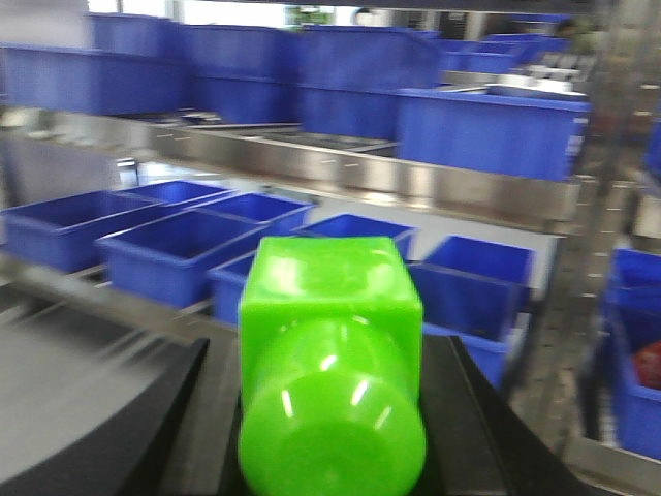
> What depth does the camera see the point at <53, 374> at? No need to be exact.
2.0 meters
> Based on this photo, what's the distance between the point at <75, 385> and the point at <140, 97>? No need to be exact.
1.1 meters
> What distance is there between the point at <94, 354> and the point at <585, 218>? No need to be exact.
1.9 meters
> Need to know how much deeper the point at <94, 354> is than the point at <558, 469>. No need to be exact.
2.1 meters
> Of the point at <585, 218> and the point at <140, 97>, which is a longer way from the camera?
The point at <140, 97>
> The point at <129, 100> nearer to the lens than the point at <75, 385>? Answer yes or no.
Yes
